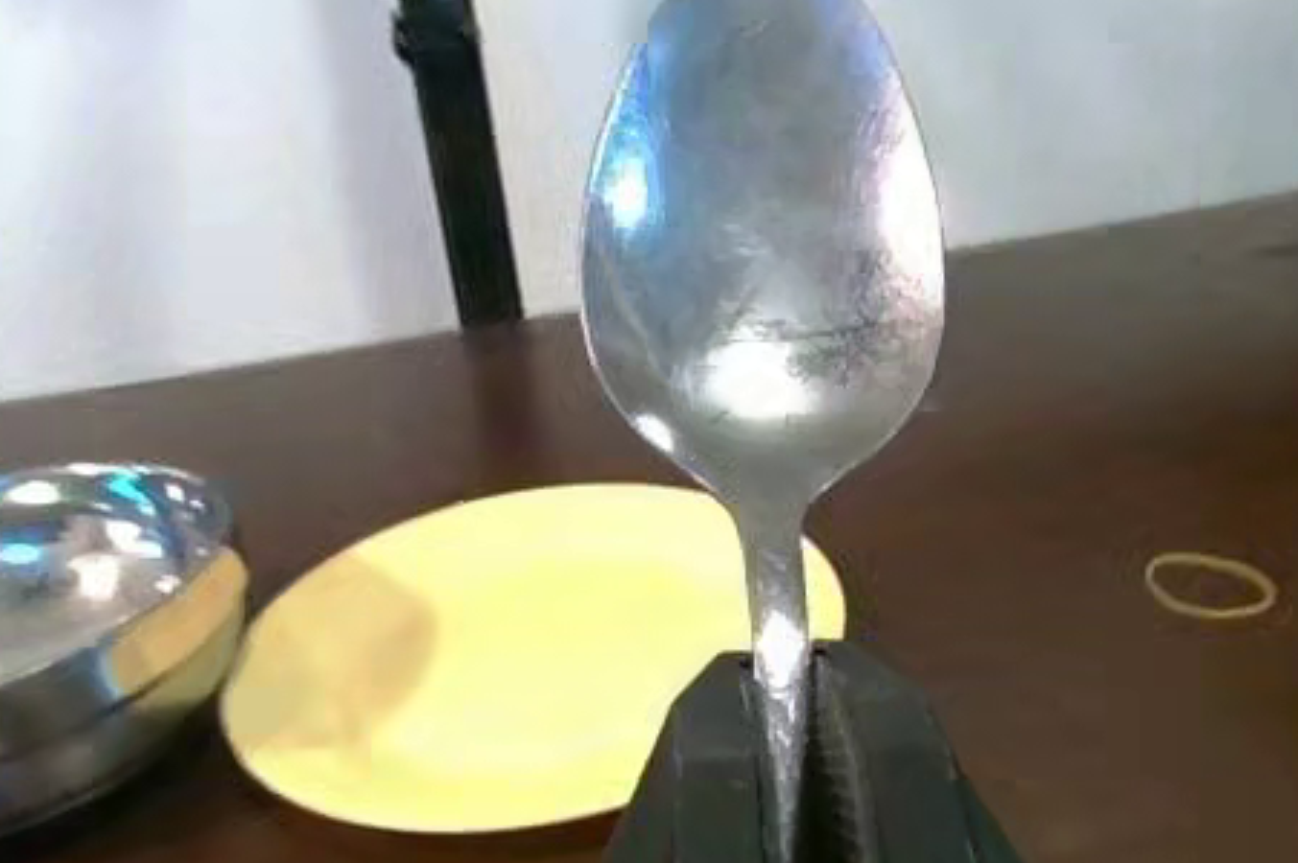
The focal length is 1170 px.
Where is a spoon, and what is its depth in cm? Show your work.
Location: (761, 263)
Edge pixels: (614, 405), (916, 405)
Size in the image = 916 − 614 = 302 px
Physical size ≈ 3.3 cm
Distance = focal length × physical size ÷ size in the image = 1170 × 3.3 ÷ 302 = 12.8 cm
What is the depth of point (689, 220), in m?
0.126
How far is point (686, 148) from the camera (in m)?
0.126
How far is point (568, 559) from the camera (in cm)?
42.7
